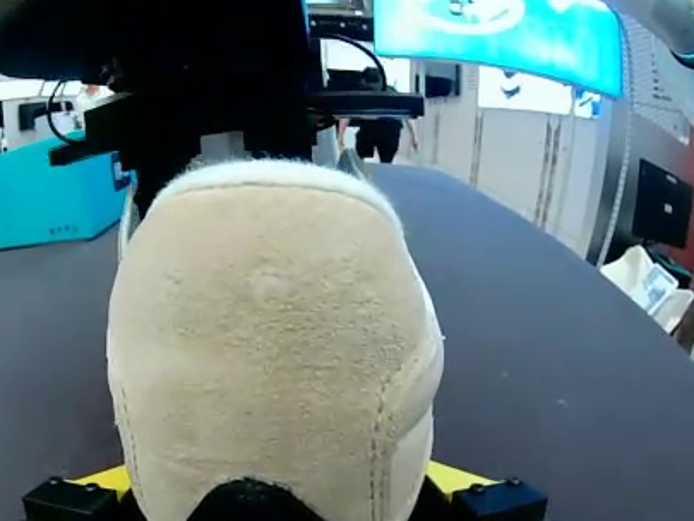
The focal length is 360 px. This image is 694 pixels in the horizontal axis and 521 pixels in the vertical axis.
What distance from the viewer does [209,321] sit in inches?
2.25

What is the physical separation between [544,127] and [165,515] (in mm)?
4223

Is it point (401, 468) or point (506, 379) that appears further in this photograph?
point (506, 379)

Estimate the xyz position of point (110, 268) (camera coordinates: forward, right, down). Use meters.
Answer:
(0.293, -0.222, 0.000)

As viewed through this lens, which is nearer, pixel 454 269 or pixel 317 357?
pixel 317 357

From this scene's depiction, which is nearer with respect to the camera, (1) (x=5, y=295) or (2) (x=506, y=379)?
(2) (x=506, y=379)

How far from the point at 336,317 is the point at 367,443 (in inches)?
0.93

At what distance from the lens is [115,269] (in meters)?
0.292

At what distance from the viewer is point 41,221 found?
341 millimetres

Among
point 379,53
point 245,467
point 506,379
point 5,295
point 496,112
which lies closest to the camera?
point 245,467

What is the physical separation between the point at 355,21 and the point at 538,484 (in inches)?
277.73

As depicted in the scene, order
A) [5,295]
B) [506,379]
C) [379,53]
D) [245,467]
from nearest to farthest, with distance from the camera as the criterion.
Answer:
[245,467] < [506,379] < [5,295] < [379,53]

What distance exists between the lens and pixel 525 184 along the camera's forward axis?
379.7 centimetres

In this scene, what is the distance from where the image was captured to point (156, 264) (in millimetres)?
58

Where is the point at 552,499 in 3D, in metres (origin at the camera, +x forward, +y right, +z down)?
(0.117, 0.098, 0.098)

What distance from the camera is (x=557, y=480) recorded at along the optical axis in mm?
126

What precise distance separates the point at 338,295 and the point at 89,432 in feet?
0.498

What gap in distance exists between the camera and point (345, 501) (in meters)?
0.057

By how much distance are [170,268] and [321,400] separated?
3.5 centimetres

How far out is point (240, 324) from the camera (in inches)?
2.27

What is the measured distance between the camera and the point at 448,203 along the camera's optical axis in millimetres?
602

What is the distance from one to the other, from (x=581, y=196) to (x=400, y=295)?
3494 millimetres

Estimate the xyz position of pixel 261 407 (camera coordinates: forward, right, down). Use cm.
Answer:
(5.6, -1.4, 2.5)
